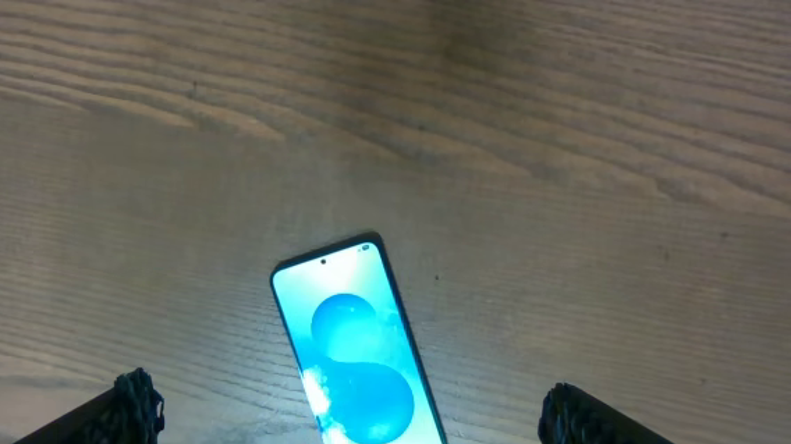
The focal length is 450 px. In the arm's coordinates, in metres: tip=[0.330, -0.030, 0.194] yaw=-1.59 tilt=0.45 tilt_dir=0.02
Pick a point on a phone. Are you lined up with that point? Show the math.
Phone: at (362, 373)
Spot straight below the gripper: (353, 300)
Error right in the image ≈ 0.006 m
Error up in the image ≈ -0.047 m
Image right, in the arm's axes = (cos(yaw), sin(yaw)) = (cos(-1.59), sin(-1.59)) = (-0.019, -1.000)
Image up, in the arm's axes = (-sin(yaw), cos(yaw)) = (1.000, -0.019)
Move = error right × image right + error up × image up = 0.006 × (-0.019, -1.000) + (-0.047) × (1.000, -0.019) = (-0.047, -0.005) m
New position = tip + move = (0.330, -0.030) + (-0.047, -0.005) = (0.283, -0.035) m
Distance to move = √((-0.047)² + (-0.005)²) = 0.047 m
Lined up (within 0.02 m)? 0.047 ≥ 0.02, so no
